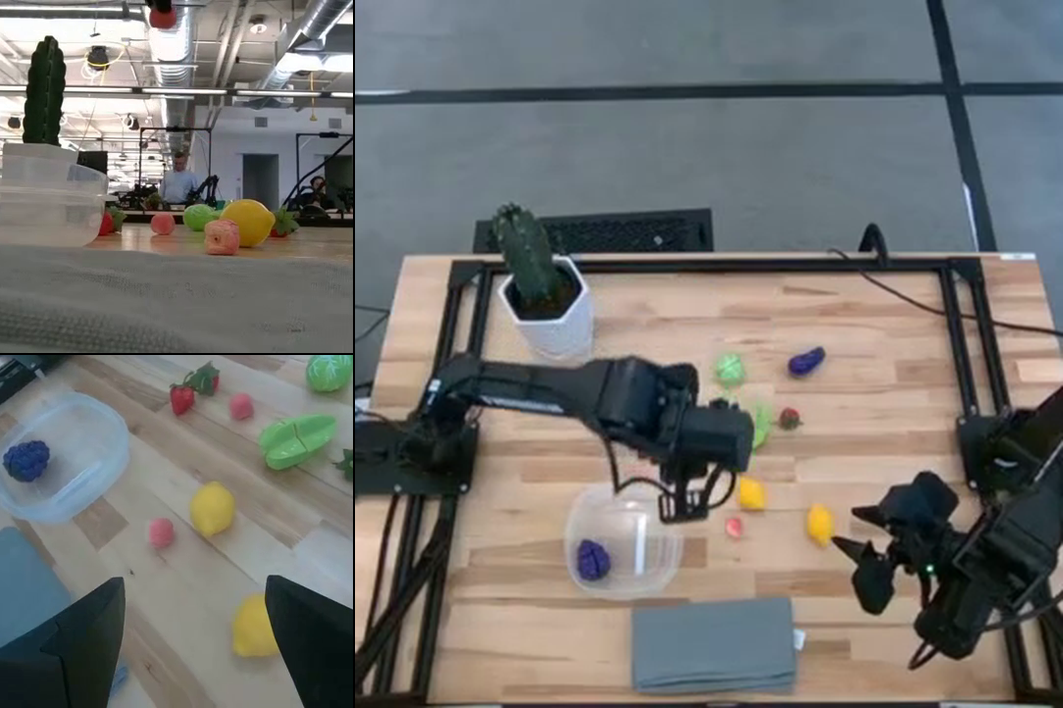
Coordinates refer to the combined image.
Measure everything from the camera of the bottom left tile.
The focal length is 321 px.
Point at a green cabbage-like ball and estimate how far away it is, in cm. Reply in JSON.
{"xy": [330, 371], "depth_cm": 33.5}
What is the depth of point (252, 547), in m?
0.300
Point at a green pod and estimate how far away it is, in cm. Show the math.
Pixel: (297, 437)
Endpoints: (262, 451), (336, 427)
Size in the image = sqrt((336 - 262)**2 + (451 - 427)**2) = 78 px
True size ~ 7.4 cm
Depth = focal length * true size / size in the image = 321 * 7.4 / 78 = 30.5 cm
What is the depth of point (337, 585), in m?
0.262
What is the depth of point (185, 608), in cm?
29.0
